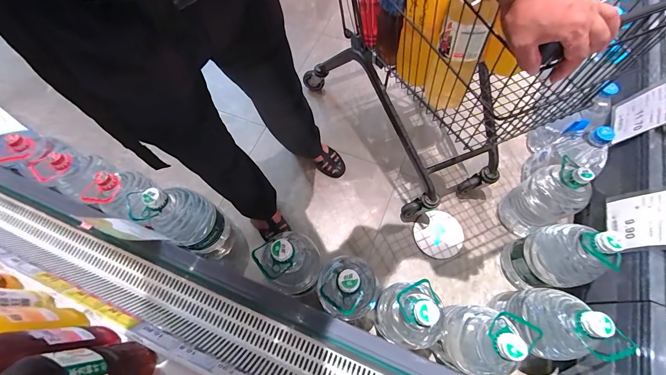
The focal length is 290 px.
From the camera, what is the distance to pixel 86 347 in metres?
0.47

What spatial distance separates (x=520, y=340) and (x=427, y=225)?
1.560ft

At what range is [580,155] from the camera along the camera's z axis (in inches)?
35.56

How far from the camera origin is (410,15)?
2.020 ft

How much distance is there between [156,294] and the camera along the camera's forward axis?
0.69 metres

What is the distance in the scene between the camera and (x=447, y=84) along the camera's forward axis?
1.922 feet

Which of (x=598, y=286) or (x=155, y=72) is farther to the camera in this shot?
(x=598, y=286)

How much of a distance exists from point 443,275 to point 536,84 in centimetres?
68.4

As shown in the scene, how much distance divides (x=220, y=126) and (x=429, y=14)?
498 mm

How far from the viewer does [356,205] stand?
3.576 ft

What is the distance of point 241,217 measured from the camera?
106.4cm

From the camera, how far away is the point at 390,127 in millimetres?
1182

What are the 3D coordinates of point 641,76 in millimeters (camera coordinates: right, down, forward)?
(886, -319, 838)

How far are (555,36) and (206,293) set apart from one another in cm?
79.1

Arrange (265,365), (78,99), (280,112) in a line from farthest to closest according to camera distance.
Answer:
(280,112)
(265,365)
(78,99)

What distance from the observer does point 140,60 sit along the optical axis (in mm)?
422

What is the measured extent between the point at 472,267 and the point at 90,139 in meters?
1.60

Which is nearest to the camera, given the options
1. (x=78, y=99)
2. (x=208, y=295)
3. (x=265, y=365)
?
(x=78, y=99)

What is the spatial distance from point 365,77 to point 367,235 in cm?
69.0

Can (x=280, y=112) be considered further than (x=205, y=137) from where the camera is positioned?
Yes

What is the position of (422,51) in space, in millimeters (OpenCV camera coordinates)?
(188, -284, 611)

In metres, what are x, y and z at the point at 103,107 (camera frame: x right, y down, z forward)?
(-0.344, -0.120, 0.437)

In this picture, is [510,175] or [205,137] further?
[510,175]
